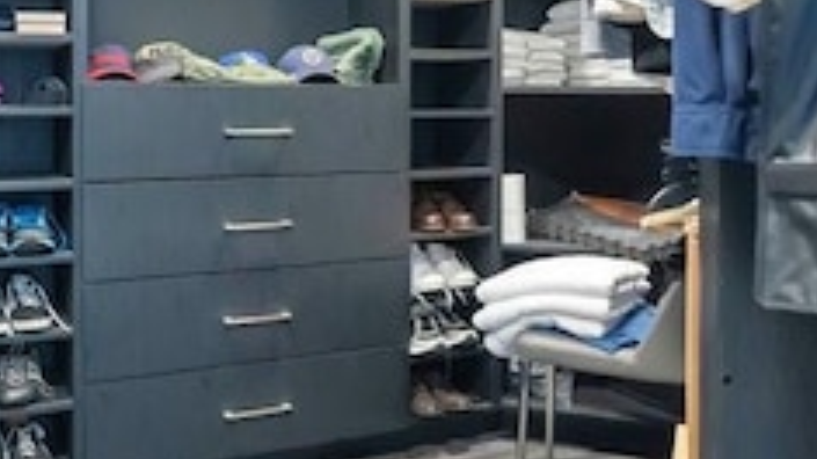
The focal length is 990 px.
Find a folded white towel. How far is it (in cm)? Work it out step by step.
Position in the image: (564, 276)
Edge pixels: (478, 286), (644, 269)
Size in the image = √((644 - 478)² + (286 - 269)²) = 167 px
Physical size ≈ 36.5 cm
Distance from the camera = focal length · physical size / size in the image = 990 · 36.5 / 167 = 216.4 cm
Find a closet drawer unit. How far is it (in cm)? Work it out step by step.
Position in the image: (241, 318)
Edge pixels: (88, 332), (405, 300)
Size in the image = √((405 - 88)² + (332 - 300)²) = 319 px
Physical size ≈ 76.3 cm
Distance from the camera = focal length · physical size / size in the image = 990 · 76.3 / 319 = 236.8 cm
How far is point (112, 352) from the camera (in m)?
2.279
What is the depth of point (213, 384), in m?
2.361
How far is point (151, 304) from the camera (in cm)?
231.3
